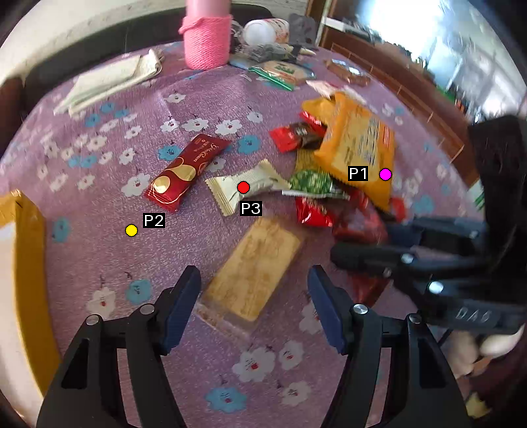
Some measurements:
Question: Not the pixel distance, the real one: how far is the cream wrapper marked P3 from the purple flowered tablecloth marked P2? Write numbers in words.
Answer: nine centimetres

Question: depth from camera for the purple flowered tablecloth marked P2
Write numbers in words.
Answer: thirteen centimetres

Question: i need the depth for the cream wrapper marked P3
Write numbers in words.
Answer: fifteen centimetres

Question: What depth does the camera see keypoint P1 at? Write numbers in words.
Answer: fifteen centimetres

